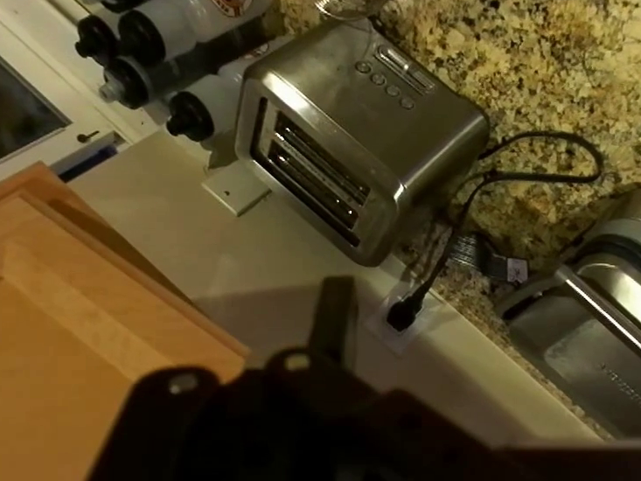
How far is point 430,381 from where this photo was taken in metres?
0.861

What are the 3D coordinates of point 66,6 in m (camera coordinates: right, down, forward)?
(-0.367, -0.342, 1.008)

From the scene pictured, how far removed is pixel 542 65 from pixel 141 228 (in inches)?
21.55

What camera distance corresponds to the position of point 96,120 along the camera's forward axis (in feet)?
3.349

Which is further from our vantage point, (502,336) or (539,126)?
(502,336)

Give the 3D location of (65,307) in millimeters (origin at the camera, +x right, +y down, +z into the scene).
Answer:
(-172, 46, 468)

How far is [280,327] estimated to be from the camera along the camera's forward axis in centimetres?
85.4

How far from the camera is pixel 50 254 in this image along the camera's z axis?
18.83 inches

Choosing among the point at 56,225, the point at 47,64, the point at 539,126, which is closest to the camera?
the point at 56,225

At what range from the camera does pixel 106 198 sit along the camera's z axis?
892 mm

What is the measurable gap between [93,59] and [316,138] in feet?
1.237

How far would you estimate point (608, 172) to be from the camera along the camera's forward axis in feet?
2.421

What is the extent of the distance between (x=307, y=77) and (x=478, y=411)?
493 millimetres

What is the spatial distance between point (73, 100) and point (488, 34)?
0.636 meters

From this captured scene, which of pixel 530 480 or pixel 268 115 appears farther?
pixel 268 115

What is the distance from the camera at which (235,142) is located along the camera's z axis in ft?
2.857

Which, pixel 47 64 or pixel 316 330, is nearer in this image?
pixel 316 330

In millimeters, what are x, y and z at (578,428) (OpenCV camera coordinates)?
(370, 272, 877)

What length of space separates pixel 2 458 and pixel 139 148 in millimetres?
590

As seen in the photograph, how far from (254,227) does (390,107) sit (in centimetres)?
27.3

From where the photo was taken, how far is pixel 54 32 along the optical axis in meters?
1.017

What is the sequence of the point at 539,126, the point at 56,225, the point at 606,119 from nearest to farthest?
1. the point at 56,225
2. the point at 606,119
3. the point at 539,126

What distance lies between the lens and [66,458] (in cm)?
43.0
